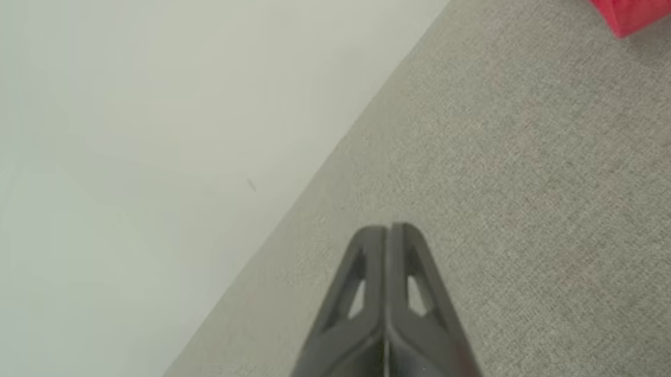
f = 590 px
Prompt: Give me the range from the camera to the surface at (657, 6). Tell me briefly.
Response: The camera is 6.3 in from the surface at (657, 6).

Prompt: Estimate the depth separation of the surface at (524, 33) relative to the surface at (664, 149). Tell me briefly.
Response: By about 4.1 in.

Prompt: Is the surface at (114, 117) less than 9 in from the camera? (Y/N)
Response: N

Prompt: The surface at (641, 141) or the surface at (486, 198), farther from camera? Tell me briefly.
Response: It's the surface at (486, 198).

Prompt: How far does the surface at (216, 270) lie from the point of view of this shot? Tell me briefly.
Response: I'd estimate 26.3 in.

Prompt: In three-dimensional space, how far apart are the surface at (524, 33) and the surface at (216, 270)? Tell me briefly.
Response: They're about 19.0 in apart.

